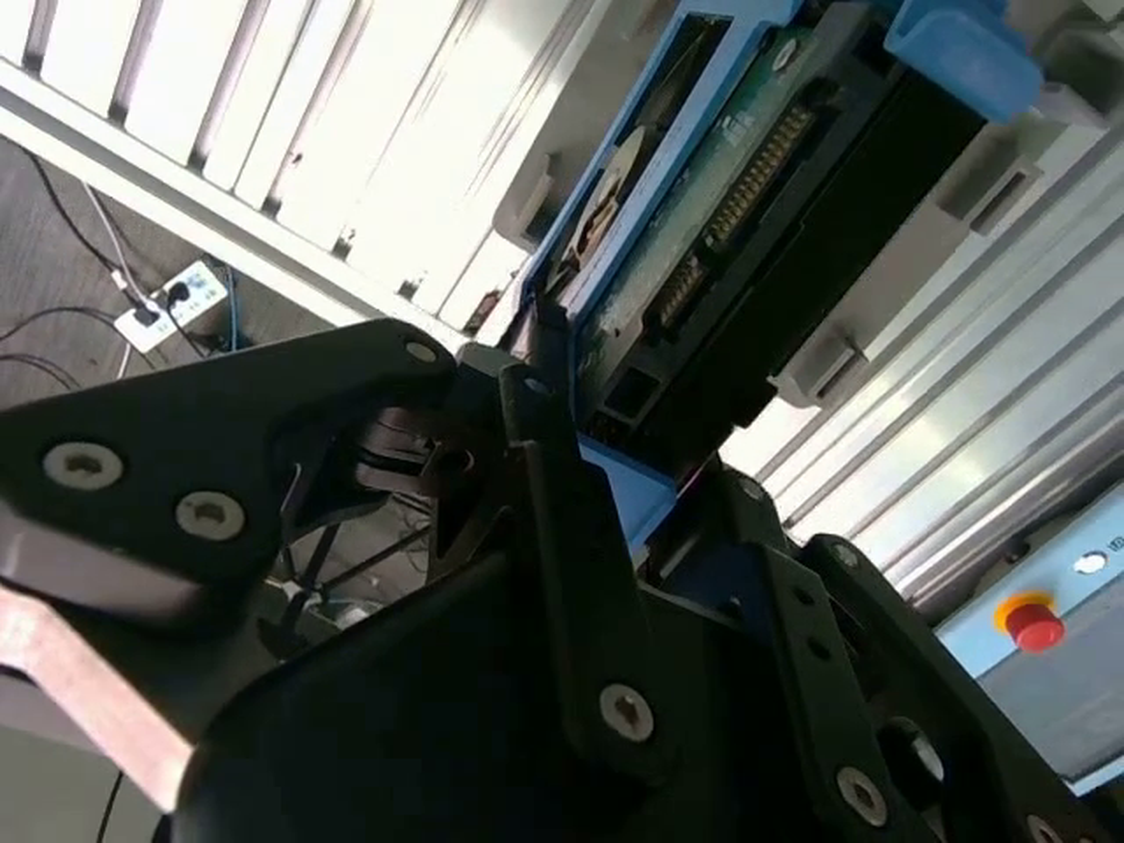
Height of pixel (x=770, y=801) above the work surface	31.6 centimetres
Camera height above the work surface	35.7 centimetres
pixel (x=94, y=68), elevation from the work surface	0.0 centimetres
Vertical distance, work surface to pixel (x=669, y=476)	25.0 centimetres
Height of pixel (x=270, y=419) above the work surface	28.7 centimetres
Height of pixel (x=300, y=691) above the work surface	31.9 centimetres
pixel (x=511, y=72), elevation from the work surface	0.0 centimetres
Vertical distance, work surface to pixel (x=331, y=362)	27.1 centimetres
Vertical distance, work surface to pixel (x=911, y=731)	29.6 centimetres
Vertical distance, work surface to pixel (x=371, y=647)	31.2 centimetres
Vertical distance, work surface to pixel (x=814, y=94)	24.4 centimetres
